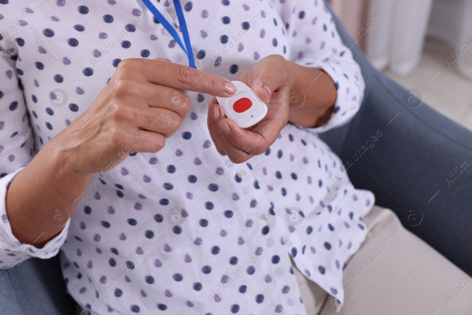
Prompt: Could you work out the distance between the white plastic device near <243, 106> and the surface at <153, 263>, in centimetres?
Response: 18.1 cm

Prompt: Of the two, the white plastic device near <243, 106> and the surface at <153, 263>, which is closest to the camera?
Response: the white plastic device near <243, 106>

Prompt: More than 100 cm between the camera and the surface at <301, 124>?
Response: no

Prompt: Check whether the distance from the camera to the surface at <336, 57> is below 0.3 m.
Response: no

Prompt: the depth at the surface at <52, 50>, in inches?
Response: 17.6 in

